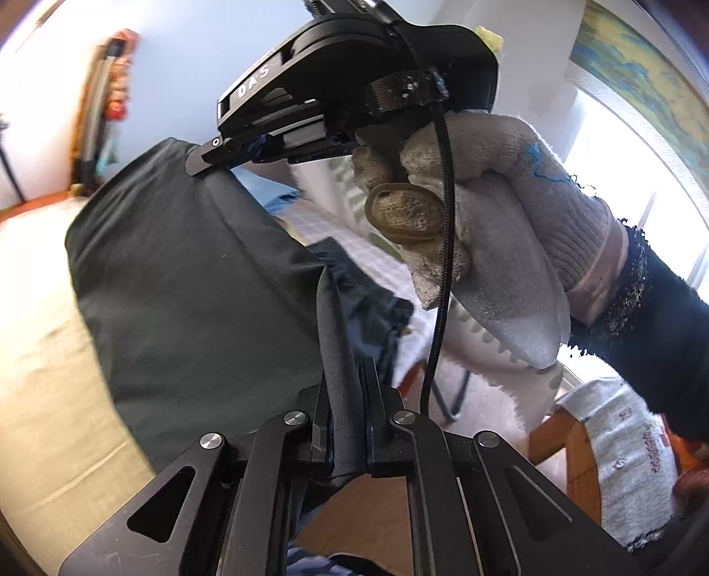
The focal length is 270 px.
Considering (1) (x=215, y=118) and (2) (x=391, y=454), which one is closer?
(2) (x=391, y=454)

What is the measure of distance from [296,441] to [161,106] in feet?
2.156

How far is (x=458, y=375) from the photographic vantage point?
95.0 centimetres

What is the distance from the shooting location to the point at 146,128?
1.237 feet

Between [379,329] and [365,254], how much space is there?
0.340 m

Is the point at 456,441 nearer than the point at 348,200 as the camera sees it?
Yes

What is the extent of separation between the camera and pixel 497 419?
825 millimetres

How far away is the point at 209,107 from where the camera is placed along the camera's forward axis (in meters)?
0.472

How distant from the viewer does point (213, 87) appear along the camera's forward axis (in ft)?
1.432

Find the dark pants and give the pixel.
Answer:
(191, 284)

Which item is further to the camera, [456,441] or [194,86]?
[194,86]

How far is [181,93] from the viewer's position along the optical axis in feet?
1.267

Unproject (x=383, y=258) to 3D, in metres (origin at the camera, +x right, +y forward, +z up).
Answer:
(0.073, 0.618, 0.077)

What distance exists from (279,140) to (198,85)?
1.760 feet

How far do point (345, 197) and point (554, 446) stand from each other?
110.3 cm

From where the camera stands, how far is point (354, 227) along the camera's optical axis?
2.191 feet

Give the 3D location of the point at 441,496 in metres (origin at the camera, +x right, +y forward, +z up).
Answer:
(0.019, 0.044, -0.043)

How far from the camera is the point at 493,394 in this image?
937 millimetres
